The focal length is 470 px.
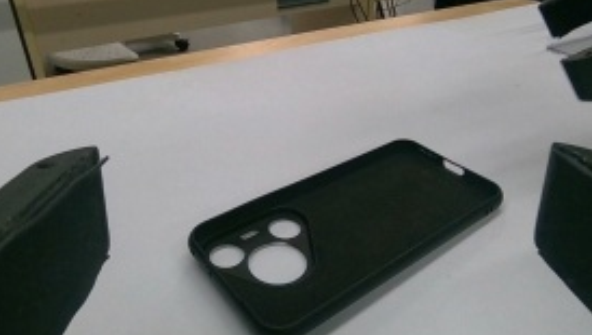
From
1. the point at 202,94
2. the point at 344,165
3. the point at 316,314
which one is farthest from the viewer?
the point at 202,94

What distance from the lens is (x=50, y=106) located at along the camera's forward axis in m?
0.375

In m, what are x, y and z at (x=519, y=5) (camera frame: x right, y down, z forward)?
(0.332, -0.241, 0.696)

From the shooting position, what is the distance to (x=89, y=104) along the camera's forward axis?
15.01 inches

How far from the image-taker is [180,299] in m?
0.216

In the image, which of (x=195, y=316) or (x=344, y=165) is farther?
(x=344, y=165)

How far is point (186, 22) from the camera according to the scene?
1471 millimetres

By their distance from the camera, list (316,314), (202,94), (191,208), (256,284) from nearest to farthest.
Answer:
(316,314), (256,284), (191,208), (202,94)

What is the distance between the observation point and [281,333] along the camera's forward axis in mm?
194

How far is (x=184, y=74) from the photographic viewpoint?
0.435 metres

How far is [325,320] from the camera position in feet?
0.679

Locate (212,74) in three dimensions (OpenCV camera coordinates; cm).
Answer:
(-7.9, -8.8, 43.5)

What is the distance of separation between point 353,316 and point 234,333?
0.052 meters

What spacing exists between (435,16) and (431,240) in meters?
0.481

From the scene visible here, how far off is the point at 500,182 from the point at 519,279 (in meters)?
0.080

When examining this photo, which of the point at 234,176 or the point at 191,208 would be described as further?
the point at 234,176

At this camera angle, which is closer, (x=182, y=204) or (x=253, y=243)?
(x=253, y=243)

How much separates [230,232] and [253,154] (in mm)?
80

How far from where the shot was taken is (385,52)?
0.481 metres

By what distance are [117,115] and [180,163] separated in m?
0.094

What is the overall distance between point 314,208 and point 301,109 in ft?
0.419

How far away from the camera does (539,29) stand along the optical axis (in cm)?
54.4

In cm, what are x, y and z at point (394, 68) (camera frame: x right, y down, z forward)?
(9.3, -9.5, 44.7)
